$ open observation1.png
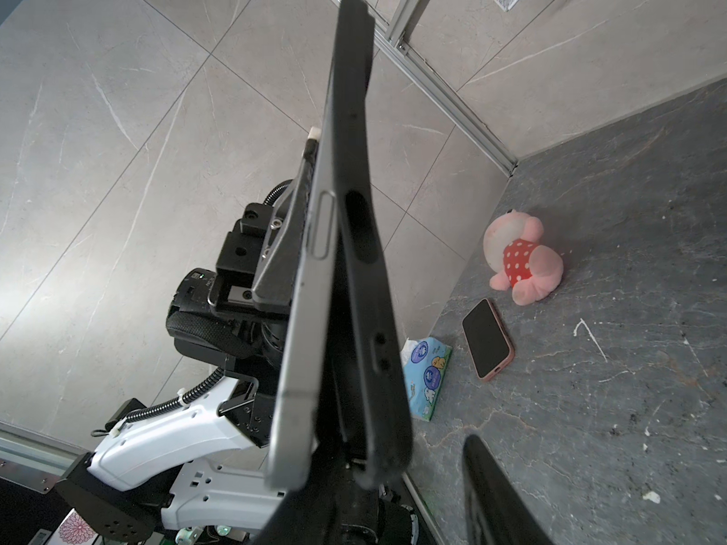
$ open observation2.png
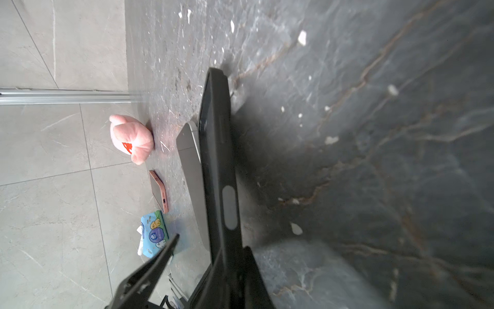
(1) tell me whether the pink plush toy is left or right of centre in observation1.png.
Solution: right
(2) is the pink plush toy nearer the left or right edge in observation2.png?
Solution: left
